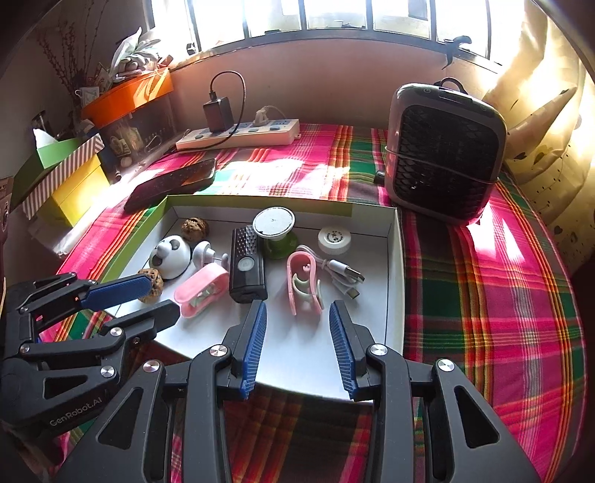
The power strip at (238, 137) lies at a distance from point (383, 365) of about 16 inches.
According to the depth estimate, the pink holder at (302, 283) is 6 inches from the camera.
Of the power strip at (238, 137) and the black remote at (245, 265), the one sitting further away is the power strip.
